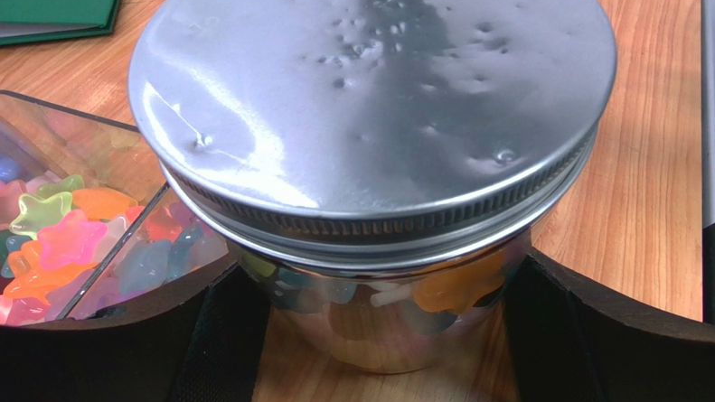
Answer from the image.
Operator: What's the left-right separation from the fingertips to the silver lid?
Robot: Just about 2 mm to the left.
